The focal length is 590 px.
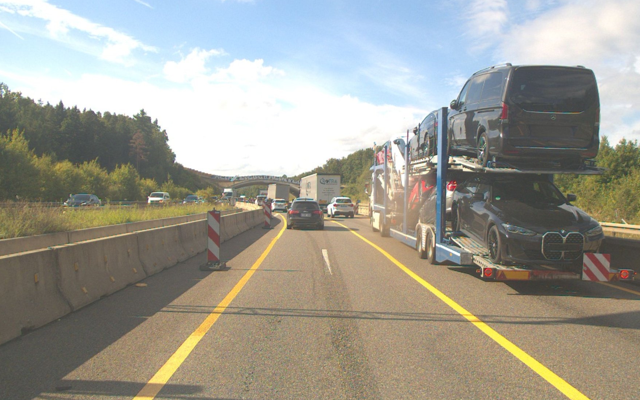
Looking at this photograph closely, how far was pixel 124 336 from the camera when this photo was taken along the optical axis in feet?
21.5

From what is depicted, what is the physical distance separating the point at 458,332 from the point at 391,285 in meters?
3.68

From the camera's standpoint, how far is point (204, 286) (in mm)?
10287

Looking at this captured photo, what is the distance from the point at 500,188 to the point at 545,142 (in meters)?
1.51

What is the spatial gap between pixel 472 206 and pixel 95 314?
7481 mm

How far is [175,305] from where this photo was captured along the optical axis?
27.6 ft

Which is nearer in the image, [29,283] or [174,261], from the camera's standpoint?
[29,283]

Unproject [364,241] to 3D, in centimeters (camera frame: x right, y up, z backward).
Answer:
(159, -141, -2107)

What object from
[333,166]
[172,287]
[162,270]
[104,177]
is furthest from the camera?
[104,177]

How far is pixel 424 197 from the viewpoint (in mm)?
17857

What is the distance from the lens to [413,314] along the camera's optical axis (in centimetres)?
791

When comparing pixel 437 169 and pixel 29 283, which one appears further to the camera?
pixel 437 169

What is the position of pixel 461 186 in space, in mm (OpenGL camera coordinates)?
(3474, 314, -14412)

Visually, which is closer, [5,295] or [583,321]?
[5,295]

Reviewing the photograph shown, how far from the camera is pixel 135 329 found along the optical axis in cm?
691

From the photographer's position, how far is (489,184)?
468 inches

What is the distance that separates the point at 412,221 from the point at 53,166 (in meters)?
51.1

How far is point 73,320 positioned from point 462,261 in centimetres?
704

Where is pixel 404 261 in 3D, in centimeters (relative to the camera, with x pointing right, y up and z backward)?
(211, -146, -1469)

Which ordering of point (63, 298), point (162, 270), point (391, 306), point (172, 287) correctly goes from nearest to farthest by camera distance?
1. point (63, 298)
2. point (391, 306)
3. point (172, 287)
4. point (162, 270)

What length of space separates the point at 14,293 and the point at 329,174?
5601 cm

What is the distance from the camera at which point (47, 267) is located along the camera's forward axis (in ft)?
24.0

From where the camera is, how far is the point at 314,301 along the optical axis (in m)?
8.92
